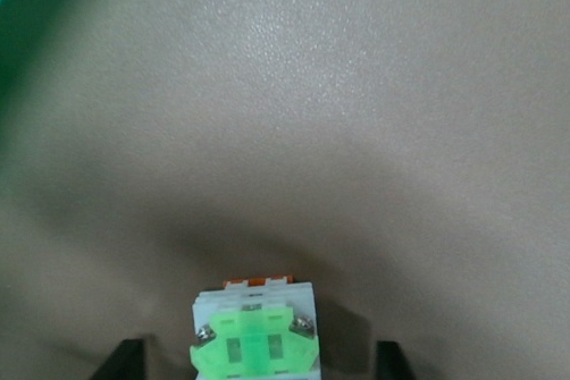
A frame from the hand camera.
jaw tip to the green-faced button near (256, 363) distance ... 3 centimetres
